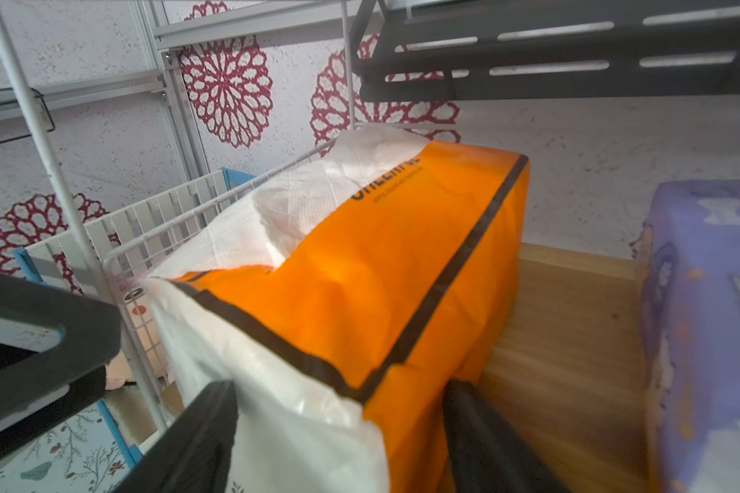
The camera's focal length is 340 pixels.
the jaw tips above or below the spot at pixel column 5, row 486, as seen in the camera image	above
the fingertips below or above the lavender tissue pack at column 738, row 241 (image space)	below
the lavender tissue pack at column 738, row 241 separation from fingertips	5.2 in
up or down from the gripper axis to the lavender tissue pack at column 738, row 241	up
